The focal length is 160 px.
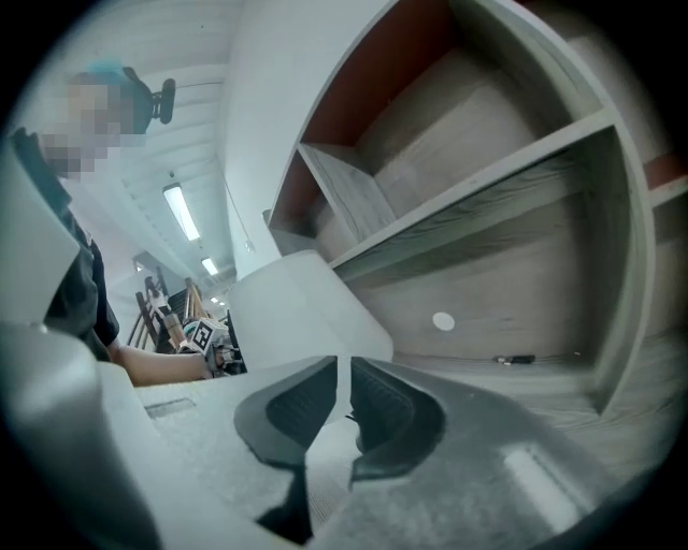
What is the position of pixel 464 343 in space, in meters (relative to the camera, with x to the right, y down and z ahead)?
(0.263, 0.153, 0.294)

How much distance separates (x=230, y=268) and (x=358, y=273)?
4291 mm

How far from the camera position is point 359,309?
0.192 metres

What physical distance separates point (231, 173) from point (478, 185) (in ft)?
5.470

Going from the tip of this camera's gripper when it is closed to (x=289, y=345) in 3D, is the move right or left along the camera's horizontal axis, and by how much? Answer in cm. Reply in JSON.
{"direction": "left", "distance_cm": 4.6}

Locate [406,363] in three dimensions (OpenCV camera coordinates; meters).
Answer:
(0.170, 0.250, 0.402)

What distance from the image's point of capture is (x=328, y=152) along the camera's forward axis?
0.825 feet

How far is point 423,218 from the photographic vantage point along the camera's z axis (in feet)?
0.505

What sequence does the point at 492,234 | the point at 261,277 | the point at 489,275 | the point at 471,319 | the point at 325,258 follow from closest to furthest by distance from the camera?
1. the point at 261,277
2. the point at 492,234
3. the point at 489,275
4. the point at 471,319
5. the point at 325,258

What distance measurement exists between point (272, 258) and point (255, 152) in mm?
657

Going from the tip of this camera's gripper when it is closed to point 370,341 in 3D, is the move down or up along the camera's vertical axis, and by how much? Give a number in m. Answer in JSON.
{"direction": "down", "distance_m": 0.022}

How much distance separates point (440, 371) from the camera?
0.313m

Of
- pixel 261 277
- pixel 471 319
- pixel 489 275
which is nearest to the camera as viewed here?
pixel 261 277

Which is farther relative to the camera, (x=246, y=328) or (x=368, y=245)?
(x=368, y=245)

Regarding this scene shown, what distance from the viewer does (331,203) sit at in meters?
0.235

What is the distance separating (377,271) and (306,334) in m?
0.289

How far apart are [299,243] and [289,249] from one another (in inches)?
1.65

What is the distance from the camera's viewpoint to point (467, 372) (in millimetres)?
265

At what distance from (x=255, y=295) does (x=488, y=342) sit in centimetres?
41.0

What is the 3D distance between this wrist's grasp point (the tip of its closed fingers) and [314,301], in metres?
0.071

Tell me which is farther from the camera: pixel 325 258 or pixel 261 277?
pixel 325 258

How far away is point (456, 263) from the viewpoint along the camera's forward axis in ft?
0.841

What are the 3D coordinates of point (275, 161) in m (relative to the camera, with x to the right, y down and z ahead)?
(-0.283, -0.455, 0.548)

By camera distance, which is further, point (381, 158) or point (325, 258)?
point (325, 258)

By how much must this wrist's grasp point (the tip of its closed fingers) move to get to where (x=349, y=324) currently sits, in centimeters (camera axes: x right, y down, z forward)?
(1.2, 0.3, 6.6)

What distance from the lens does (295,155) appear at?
0.807 feet

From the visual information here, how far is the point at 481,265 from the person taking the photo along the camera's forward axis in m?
0.225
